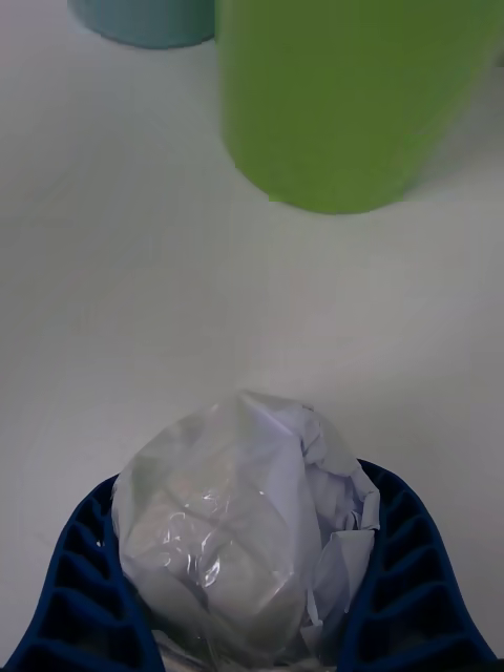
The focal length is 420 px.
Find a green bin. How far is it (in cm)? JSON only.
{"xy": [347, 101], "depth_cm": 18.6}
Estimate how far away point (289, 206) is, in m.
0.27
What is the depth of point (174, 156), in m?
0.28
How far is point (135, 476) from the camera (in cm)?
10.2
